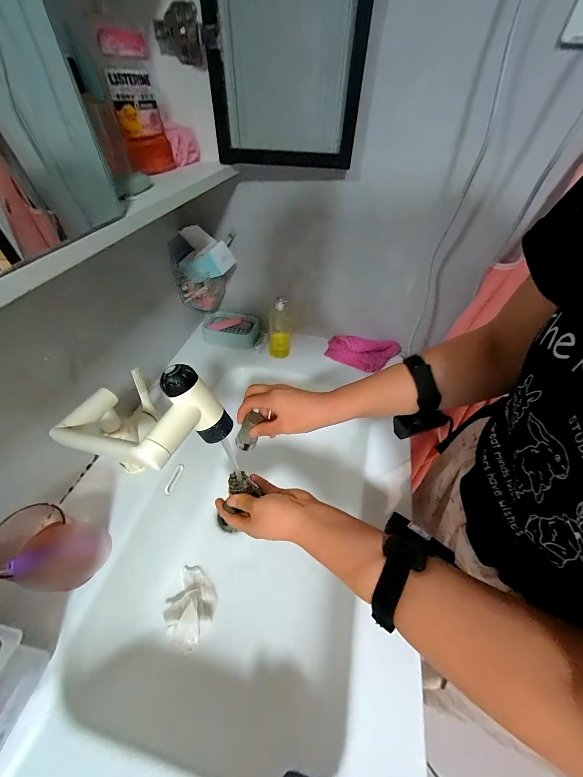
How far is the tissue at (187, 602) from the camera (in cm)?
43.1
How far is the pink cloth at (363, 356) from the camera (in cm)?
65.5
